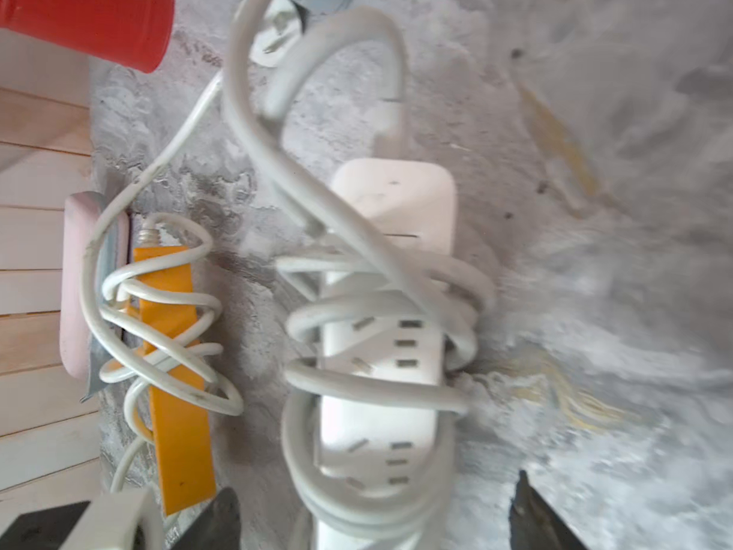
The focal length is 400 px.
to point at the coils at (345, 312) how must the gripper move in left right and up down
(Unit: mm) 11 millimeters left, then 26 millimeters up.
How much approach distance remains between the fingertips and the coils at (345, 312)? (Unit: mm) About 42 millimeters.
